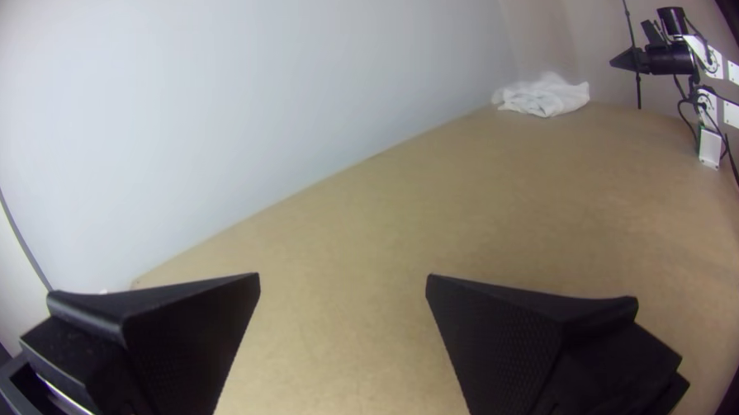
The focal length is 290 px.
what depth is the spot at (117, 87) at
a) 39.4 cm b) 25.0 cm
a
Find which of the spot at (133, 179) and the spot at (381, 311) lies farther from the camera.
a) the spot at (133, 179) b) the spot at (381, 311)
a
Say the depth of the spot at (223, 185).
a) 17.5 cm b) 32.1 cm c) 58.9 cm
c
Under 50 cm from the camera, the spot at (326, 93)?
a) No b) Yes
a
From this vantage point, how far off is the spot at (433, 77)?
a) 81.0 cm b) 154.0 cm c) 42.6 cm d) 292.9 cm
a
